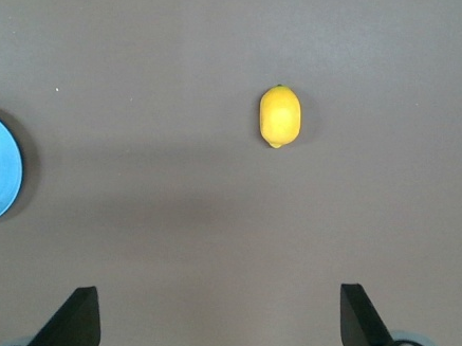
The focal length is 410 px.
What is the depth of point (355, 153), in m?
0.642
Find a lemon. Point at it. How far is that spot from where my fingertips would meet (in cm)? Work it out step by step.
Where the fingertips would meet: at (219, 292), depth ≈ 16.4 cm
Lemon: at (280, 105), depth ≈ 57.9 cm
Ahead = object depth - fingertip depth = 57.9 - 16.4 = 41.5 cm
Right of the fingertips ≈ 5.8 cm
Down from the fingertips ≈ -11.4 cm
Total distance = sqrt(ahead^2 + right^2 + down^2) = sqrt(41.5^2 + 5.8^2 + (-11.4)^2) = 43.4 cm
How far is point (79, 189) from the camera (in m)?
0.659
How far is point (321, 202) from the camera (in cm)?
65.4
